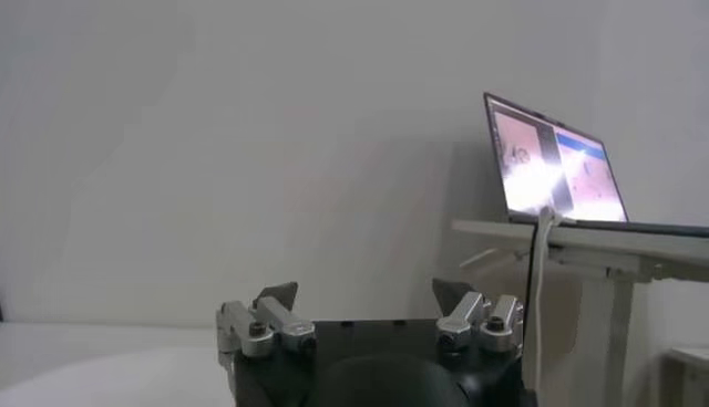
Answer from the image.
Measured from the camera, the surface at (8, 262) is 46.9 cm away.
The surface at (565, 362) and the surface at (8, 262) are 93.8 cm apart.
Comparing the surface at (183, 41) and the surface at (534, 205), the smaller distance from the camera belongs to the surface at (183, 41).
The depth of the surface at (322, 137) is 63.1 cm.
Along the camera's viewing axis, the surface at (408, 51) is 69.0 cm out.
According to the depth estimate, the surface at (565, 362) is 72.5 cm from the camera.
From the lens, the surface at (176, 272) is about 54.2 cm away.
